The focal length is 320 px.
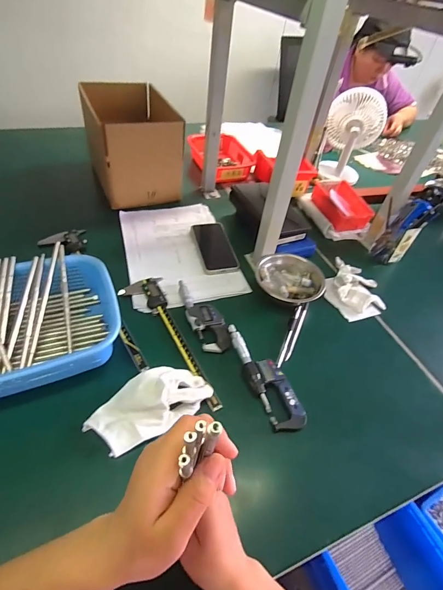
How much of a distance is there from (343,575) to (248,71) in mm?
1788

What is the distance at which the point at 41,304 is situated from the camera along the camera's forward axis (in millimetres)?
492

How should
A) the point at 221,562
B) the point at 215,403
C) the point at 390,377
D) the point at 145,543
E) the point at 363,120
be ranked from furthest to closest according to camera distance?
1. the point at 363,120
2. the point at 390,377
3. the point at 215,403
4. the point at 221,562
5. the point at 145,543

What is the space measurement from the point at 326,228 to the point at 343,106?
381mm

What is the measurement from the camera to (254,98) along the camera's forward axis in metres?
1.508

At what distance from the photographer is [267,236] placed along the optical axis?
599 millimetres

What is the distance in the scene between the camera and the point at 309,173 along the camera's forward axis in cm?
84.5

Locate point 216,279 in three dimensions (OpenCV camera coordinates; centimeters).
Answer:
(-0.9, -2.9, 63.2)

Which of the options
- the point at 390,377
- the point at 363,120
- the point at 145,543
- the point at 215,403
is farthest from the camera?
the point at 363,120

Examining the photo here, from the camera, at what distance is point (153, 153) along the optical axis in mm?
699

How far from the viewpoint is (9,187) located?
815 millimetres

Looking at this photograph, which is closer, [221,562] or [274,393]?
[221,562]

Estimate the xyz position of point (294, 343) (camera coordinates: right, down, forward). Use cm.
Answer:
(12.4, 8.2, 54.9)

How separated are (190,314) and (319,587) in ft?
2.644

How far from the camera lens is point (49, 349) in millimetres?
480

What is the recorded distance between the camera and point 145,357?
502 mm

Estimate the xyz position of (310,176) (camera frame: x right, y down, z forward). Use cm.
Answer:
(23.3, -31.1, 84.8)

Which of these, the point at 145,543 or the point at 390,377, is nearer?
the point at 145,543

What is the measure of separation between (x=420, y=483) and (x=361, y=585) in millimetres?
582

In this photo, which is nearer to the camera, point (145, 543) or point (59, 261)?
point (145, 543)

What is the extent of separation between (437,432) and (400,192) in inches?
17.67

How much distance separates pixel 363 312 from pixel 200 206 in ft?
1.435

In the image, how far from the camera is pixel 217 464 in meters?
0.212
